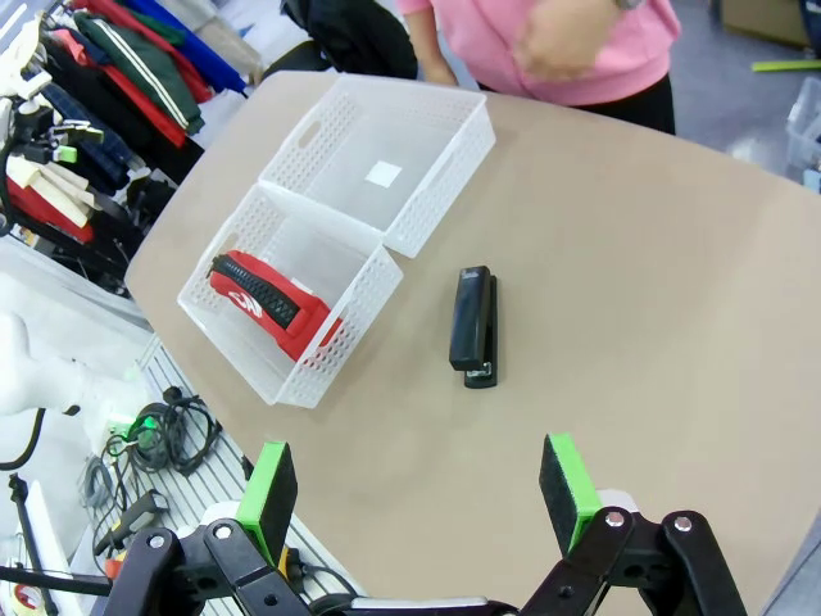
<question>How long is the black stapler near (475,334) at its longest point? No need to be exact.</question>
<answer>~0.12 m.</answer>
